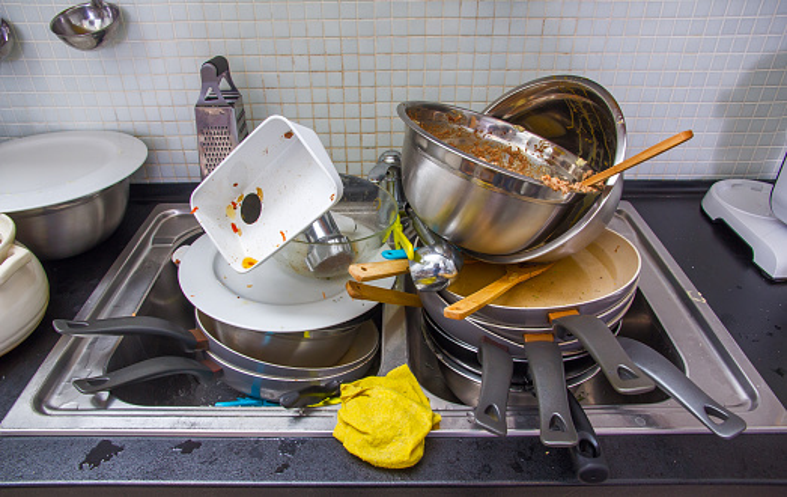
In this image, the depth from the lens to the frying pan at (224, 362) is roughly 36.0 inches.
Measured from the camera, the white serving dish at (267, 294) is 38.0 inches away.
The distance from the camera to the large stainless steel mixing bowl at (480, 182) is 31.0 inches.
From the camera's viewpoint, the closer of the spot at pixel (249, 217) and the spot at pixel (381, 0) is the spot at pixel (249, 217).
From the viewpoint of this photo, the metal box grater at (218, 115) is 40.8 inches away.
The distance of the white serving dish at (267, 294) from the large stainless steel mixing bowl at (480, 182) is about 15.3 inches.
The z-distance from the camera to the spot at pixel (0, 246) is 32.5 inches.
